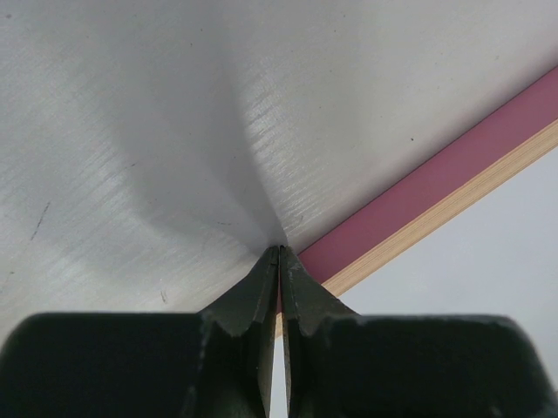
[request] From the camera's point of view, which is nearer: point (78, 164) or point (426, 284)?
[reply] point (78, 164)
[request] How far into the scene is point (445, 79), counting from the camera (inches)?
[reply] 4.7in
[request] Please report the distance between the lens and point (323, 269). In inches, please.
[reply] 5.5in
